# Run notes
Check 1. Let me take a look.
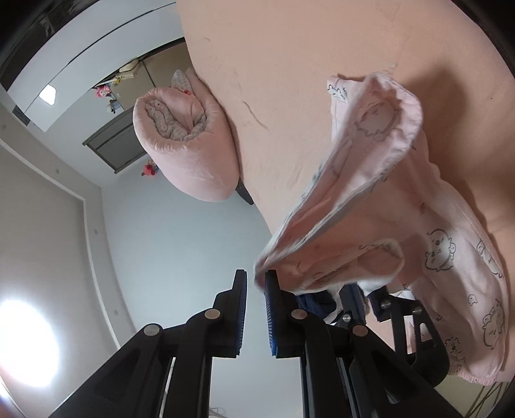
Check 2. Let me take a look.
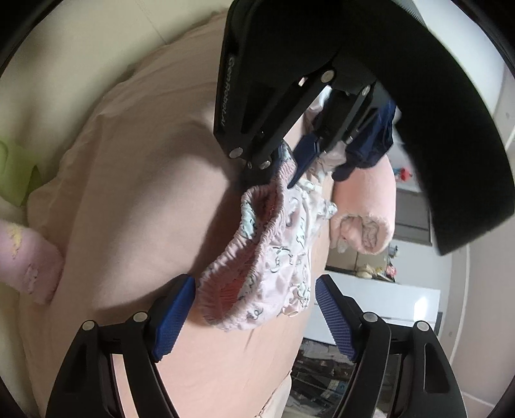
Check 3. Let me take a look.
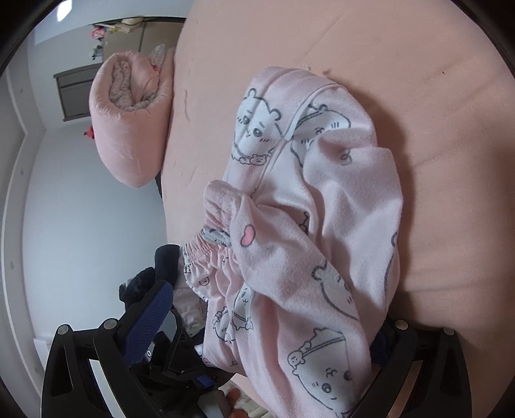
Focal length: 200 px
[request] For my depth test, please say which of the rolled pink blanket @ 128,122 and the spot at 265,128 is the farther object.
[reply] the rolled pink blanket @ 128,122
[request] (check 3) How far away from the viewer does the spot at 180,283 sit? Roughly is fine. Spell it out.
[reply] one foot
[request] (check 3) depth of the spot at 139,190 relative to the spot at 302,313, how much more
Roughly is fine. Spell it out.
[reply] six feet
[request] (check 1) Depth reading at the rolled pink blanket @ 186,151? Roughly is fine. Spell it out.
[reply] two feet
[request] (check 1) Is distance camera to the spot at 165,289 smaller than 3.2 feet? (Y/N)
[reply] N
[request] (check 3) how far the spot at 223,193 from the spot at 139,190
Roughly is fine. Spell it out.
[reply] eight feet
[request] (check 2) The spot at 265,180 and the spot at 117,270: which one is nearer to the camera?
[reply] the spot at 117,270
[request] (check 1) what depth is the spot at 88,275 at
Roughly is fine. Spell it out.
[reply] six feet
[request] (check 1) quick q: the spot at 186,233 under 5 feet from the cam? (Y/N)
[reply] N
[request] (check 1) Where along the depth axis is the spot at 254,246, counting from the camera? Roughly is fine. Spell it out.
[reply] eight feet
